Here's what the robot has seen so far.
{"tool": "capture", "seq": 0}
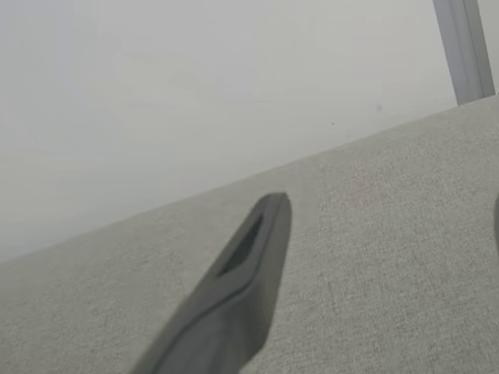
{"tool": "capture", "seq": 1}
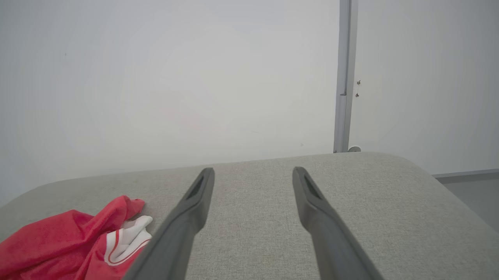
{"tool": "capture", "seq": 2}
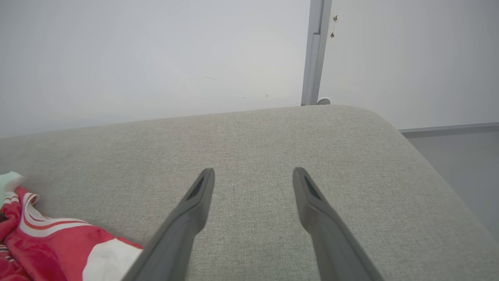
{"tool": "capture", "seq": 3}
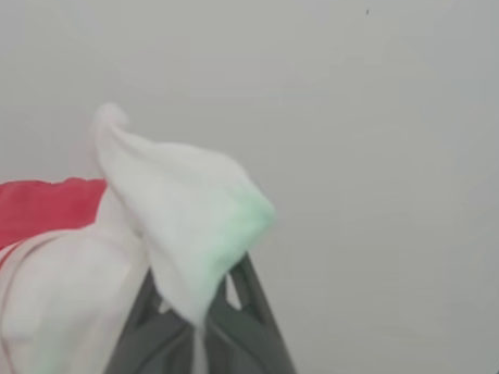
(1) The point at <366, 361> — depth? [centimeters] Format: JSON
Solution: {"result_cm": 60.8}
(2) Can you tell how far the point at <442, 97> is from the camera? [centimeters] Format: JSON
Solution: {"result_cm": 43.8}
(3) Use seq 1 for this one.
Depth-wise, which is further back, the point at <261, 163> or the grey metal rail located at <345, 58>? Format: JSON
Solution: {"result": "grey metal rail located at <345, 58>"}
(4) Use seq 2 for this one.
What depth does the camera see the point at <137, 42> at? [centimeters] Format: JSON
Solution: {"result_cm": 44.4}
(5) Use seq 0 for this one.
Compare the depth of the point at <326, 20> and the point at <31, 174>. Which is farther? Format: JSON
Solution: {"result": "point at <31, 174>"}
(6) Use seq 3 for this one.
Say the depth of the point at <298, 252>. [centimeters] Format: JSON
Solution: {"result_cm": 53.8}
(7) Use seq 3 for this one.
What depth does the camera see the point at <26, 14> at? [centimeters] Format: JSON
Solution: {"result_cm": 43.3}
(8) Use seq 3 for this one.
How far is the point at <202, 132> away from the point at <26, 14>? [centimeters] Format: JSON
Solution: {"result_cm": 18.2}
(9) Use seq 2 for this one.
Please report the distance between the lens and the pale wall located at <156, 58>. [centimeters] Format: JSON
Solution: {"result_cm": 46.9}
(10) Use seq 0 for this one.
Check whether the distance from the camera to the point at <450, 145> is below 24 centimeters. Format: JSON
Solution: {"result": false}
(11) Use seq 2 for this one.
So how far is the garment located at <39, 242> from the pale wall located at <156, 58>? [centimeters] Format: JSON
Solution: {"result_cm": 42.0}
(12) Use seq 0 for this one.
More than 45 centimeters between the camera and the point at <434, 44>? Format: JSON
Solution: {"result": true}
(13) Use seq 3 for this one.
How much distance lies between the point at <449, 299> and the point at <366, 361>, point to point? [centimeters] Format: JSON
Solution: {"result_cm": 11.9}
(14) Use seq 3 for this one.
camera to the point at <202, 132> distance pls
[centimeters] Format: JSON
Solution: {"result_cm": 47.6}
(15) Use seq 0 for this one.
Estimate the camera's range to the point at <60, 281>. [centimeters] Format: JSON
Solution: {"result_cm": 47.5}
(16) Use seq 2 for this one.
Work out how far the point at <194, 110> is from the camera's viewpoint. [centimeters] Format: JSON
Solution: {"result_cm": 55.9}
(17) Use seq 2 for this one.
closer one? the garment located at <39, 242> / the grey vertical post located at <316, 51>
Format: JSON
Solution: {"result": "garment"}
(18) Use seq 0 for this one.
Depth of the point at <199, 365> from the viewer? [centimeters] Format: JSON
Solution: {"result_cm": 7.9}
